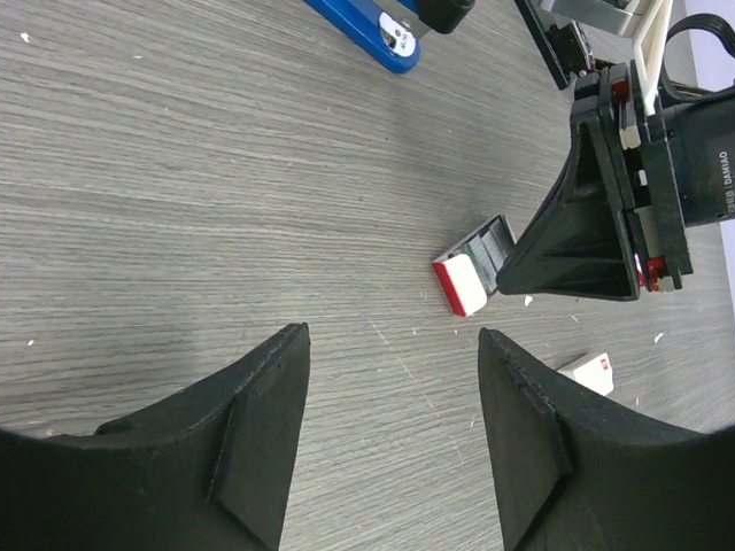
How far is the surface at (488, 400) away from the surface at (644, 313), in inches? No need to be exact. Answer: 17in.
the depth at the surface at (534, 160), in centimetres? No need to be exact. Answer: 38cm.
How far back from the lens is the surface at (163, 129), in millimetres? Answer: 207mm.
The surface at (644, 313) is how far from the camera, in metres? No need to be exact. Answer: 0.47m.
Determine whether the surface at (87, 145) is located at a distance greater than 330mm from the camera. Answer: No.
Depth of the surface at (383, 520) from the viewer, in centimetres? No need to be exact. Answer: 24cm.
